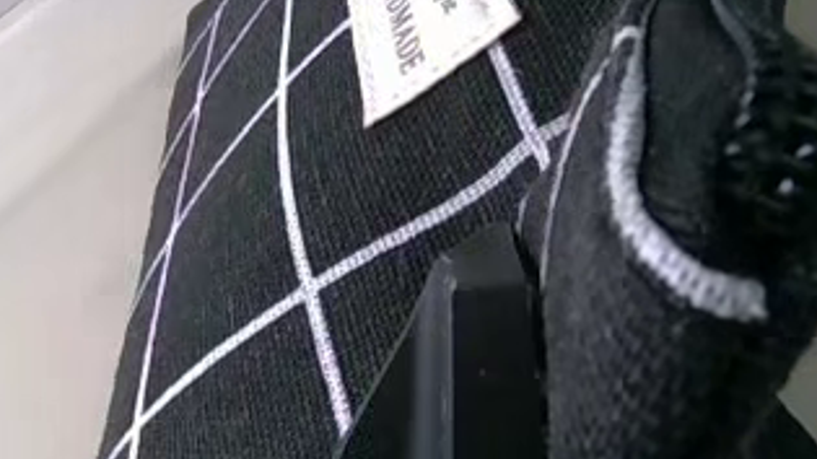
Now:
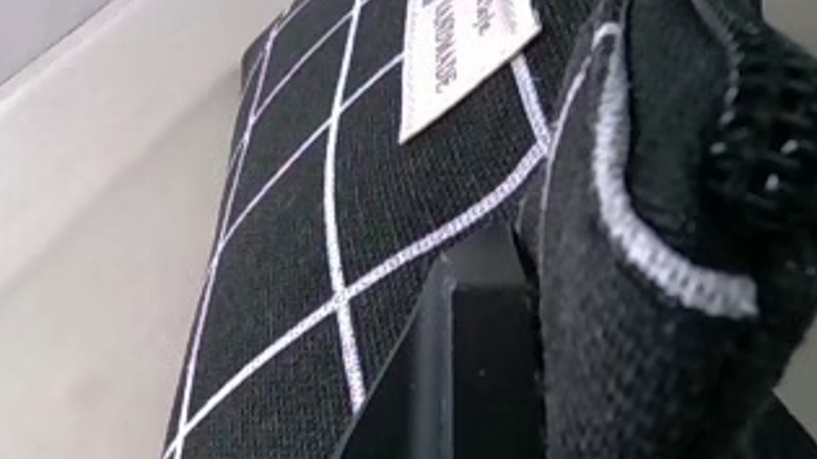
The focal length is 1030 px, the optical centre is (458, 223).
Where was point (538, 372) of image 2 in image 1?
on the gripper
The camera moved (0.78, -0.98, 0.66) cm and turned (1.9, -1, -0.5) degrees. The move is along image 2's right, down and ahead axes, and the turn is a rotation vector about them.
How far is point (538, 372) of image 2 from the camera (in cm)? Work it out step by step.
In image 1: it moves with the camera, so can't triangulate
Depth by eye ~ 6.8 cm
